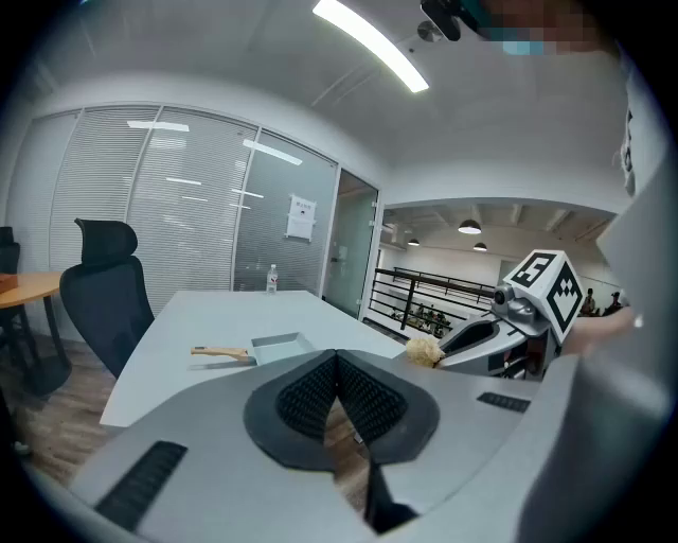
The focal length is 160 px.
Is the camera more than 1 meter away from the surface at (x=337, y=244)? Yes
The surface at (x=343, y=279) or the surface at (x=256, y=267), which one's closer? surface at (x=256, y=267)
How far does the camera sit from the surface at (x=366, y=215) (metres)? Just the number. 2.42
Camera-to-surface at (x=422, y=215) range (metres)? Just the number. 2.68
